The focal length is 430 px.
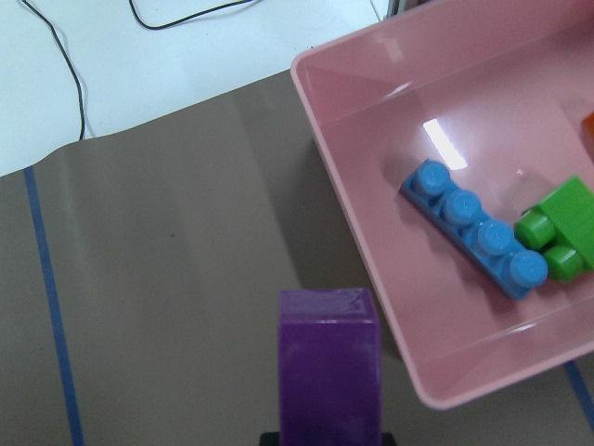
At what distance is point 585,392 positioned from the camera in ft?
1.093

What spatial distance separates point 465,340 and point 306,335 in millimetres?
273

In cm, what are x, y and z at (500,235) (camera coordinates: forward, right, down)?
(32.9, 15.5, 0.8)

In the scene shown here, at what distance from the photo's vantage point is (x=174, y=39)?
1.864 feet

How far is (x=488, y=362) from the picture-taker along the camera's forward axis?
0.303 meters

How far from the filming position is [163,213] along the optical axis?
399 millimetres

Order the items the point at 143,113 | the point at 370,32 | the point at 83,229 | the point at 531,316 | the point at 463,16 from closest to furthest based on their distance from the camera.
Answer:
the point at 370,32 < the point at 463,16 < the point at 531,316 < the point at 83,229 < the point at 143,113

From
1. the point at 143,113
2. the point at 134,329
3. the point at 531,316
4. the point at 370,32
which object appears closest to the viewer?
the point at 370,32

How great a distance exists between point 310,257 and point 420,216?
4.02 inches

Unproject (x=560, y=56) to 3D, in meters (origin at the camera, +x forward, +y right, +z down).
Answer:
(0.391, 0.239, -0.154)

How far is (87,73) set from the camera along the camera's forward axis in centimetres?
57.1

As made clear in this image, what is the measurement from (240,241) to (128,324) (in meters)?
0.122

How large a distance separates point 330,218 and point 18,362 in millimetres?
305

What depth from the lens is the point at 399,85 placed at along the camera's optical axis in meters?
0.387

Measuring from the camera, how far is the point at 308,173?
39.2cm

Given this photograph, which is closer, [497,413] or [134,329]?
[497,413]

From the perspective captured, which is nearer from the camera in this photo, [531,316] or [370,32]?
[370,32]

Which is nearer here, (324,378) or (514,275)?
(324,378)

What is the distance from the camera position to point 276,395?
35.5 cm

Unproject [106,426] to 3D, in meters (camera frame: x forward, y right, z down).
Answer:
(0.362, -0.161, 0.169)

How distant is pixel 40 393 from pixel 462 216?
1.261 ft

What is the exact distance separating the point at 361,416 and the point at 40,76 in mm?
637

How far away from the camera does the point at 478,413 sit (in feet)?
1.106
